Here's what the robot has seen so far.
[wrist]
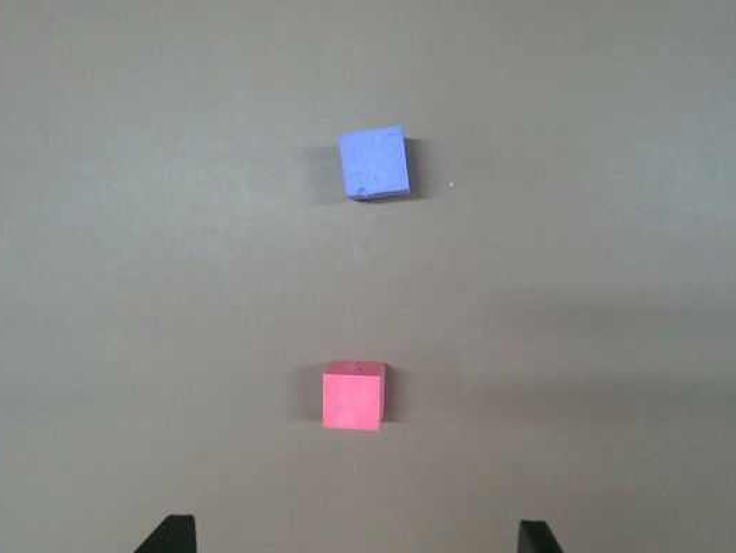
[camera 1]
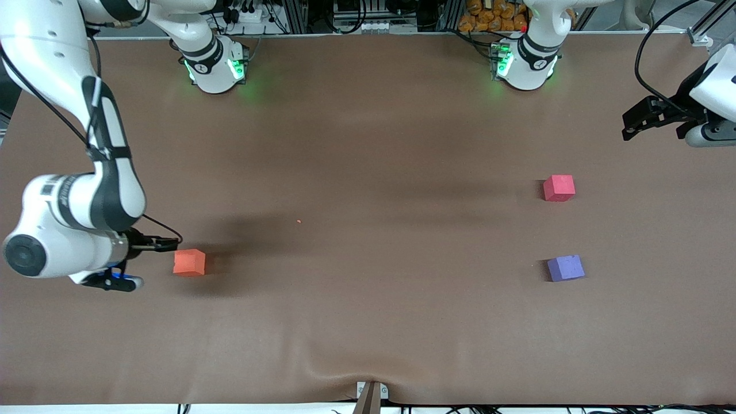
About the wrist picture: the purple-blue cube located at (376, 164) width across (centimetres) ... 6
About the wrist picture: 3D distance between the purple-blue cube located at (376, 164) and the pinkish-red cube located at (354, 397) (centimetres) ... 23
